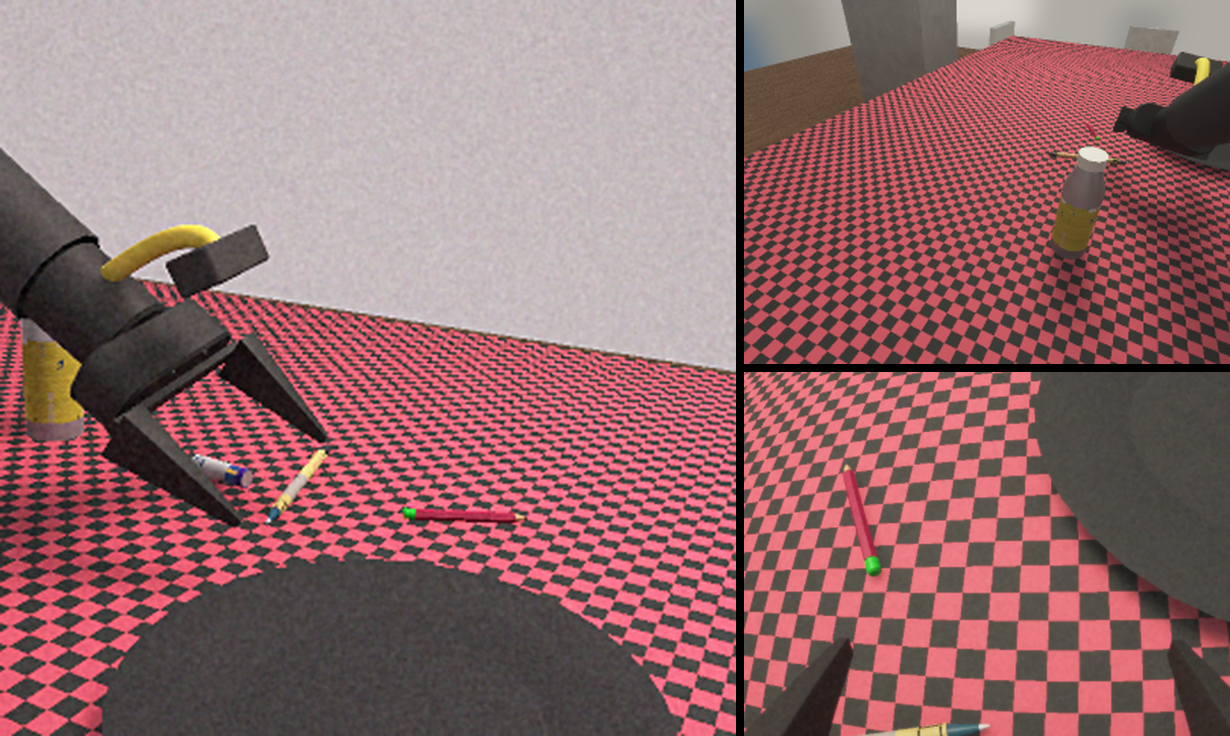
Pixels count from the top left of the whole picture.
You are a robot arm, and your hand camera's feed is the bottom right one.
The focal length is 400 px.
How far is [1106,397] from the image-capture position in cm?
21.8

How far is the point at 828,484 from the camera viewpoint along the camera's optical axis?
0.802 feet

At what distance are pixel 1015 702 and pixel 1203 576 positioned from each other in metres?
0.096

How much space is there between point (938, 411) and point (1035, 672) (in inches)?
7.02

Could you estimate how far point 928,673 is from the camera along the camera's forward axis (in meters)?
0.174

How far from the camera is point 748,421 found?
1.029ft

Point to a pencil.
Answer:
(862, 523)

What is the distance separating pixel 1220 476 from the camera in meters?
0.184

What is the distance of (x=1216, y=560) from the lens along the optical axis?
15.7 cm

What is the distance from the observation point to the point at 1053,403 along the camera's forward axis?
0.213 metres

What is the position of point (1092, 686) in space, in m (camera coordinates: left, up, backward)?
(-0.043, -0.055, -0.156)

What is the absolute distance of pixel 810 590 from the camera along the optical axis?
209 mm

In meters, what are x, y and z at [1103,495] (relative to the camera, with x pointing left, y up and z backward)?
(-0.054, 0.028, -0.181)
